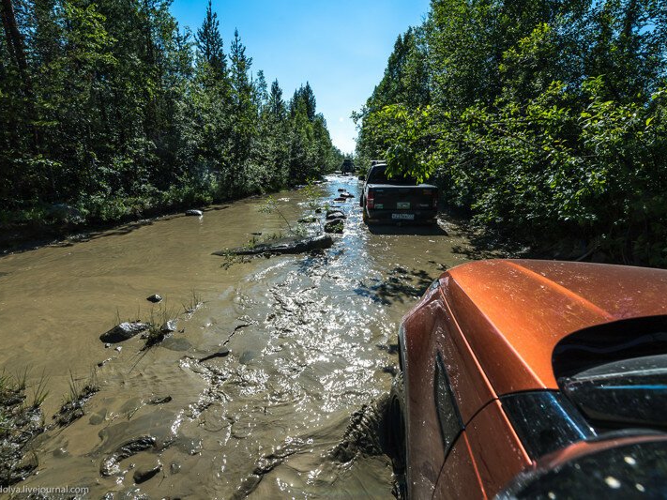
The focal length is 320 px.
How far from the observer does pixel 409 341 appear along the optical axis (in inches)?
81.3

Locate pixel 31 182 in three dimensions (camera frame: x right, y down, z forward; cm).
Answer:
(-1015, -228, 1086)

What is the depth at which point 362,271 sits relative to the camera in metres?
6.46

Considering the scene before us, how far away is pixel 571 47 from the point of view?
7.23 meters

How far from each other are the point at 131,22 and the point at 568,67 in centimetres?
2487

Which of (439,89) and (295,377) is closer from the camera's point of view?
(295,377)

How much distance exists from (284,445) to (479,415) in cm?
195

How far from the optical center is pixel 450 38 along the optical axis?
13.7 meters

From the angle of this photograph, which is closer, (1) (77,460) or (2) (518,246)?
(1) (77,460)

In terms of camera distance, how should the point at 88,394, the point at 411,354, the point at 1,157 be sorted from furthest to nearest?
the point at 1,157 → the point at 88,394 → the point at 411,354

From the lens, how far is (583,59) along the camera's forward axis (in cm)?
670

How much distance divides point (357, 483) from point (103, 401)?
248cm

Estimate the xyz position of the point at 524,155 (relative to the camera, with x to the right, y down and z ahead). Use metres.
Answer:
(3.76, -1.86, 6.17)

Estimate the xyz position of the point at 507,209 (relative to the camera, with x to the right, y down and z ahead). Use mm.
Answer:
(4585, -1061, 8241)

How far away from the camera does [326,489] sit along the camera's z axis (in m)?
2.11

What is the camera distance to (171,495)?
6.83ft

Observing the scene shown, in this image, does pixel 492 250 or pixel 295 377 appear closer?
pixel 295 377

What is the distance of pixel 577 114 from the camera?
6.14 m

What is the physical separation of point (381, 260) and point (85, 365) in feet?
17.6

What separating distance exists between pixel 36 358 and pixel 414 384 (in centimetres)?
434

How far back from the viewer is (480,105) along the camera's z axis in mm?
11306

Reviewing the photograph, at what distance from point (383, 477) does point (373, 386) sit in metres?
1.00

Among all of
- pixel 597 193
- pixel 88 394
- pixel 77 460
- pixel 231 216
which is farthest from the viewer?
pixel 231 216
